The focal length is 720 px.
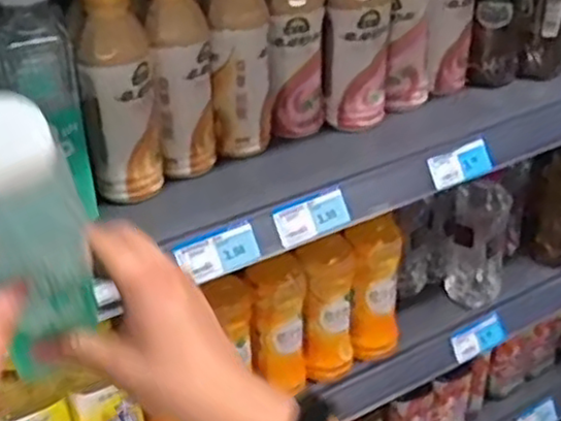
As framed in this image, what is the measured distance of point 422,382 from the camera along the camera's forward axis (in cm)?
99.0

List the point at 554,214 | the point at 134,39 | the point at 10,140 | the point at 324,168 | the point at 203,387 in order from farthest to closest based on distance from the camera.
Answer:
the point at 554,214, the point at 324,168, the point at 134,39, the point at 203,387, the point at 10,140

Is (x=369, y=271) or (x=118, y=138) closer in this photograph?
(x=118, y=138)

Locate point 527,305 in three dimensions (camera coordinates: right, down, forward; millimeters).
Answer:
(379, 148, 1174)

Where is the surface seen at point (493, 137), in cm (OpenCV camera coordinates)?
(25.0, -8.6, 89.4)

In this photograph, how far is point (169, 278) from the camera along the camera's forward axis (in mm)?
404

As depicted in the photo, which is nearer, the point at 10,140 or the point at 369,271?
the point at 10,140

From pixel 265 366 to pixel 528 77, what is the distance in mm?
474

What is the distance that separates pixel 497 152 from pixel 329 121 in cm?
21.3

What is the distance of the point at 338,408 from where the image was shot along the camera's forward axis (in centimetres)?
93.4

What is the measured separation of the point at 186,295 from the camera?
40.8cm

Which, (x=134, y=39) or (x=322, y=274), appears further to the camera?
(x=322, y=274)

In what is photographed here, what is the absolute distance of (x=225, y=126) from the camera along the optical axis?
73.9 cm

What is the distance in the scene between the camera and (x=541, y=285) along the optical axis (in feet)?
3.746

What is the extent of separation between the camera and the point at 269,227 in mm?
664

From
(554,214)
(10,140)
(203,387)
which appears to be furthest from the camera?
(554,214)

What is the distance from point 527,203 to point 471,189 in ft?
0.567

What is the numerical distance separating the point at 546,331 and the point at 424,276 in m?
0.311

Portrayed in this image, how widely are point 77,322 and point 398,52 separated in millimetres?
534

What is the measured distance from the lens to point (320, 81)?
787mm

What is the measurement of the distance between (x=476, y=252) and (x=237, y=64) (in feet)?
1.463

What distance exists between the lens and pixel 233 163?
74.6cm

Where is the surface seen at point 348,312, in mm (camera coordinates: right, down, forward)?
(75, 115, 834)
